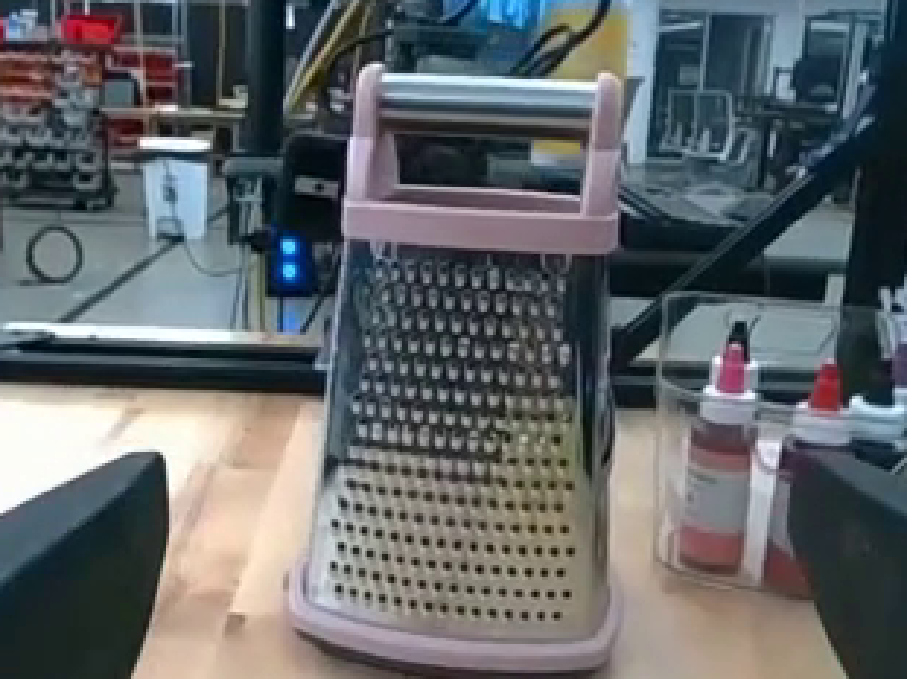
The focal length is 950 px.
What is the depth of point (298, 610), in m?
0.42
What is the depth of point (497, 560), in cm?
39.7
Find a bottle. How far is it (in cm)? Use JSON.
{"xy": [721, 453], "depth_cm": 49.0}
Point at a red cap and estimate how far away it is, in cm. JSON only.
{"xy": [823, 397], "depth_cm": 47.2}
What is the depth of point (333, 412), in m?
0.41
